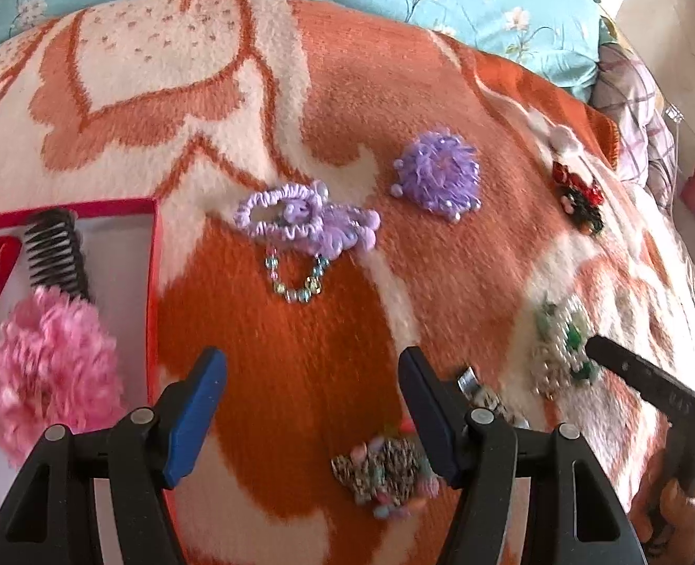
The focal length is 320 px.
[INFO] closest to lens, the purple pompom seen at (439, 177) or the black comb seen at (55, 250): The black comb
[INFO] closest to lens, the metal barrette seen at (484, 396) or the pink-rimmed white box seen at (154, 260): The pink-rimmed white box
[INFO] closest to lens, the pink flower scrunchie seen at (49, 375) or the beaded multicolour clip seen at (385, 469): The pink flower scrunchie
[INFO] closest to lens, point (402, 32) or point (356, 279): Point (356, 279)
